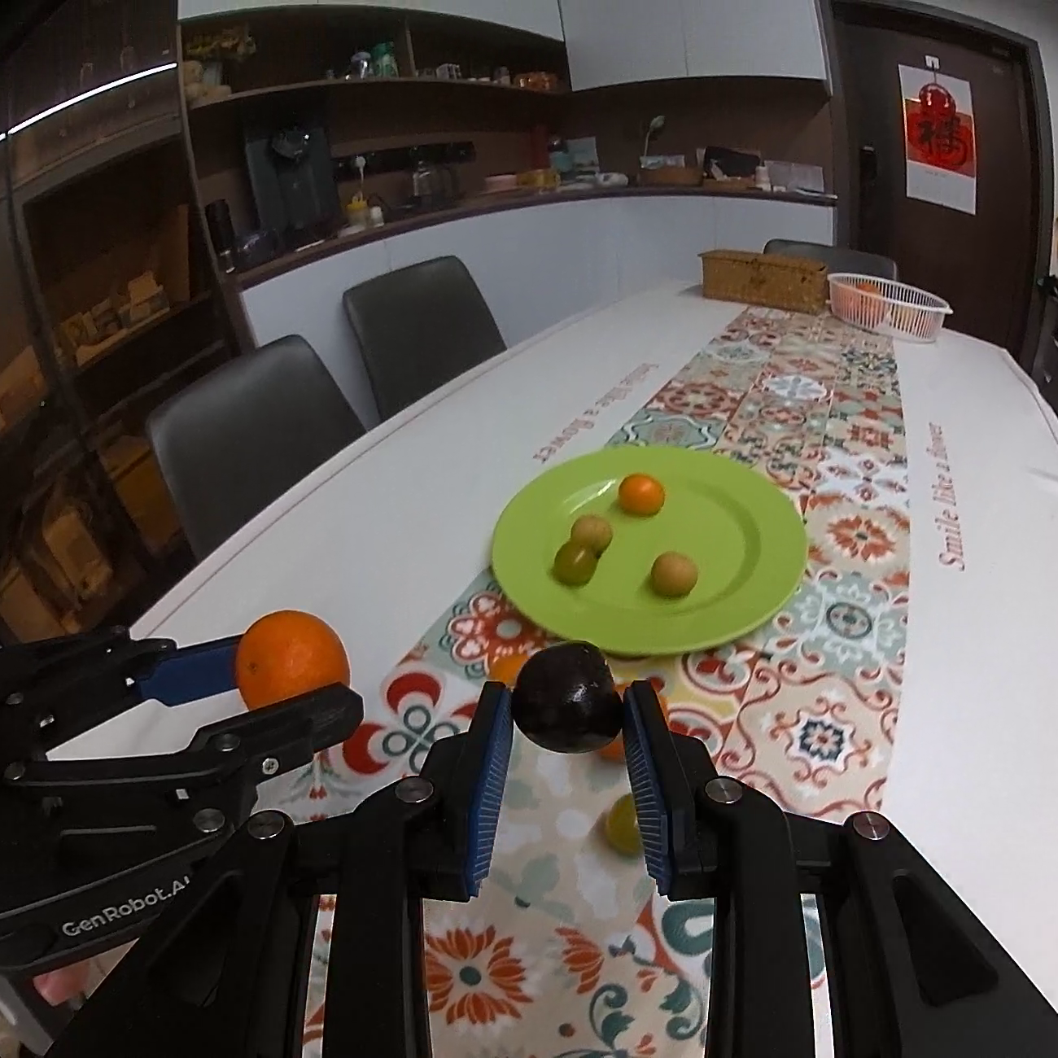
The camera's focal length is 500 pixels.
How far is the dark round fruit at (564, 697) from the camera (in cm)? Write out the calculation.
Physical span ~ 2.7 cm
Endpoints: (554, 644), (576, 754)
Apparent span = sqrt((576 - 554)**2 + (754 - 644)**2) = 112 px
Distance from the camera = focal length * physical span / apparent span = 500 * 2.7 / 112 = 12.1 cm
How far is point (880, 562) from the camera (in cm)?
31.8
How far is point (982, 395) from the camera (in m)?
0.53
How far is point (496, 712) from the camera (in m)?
0.10
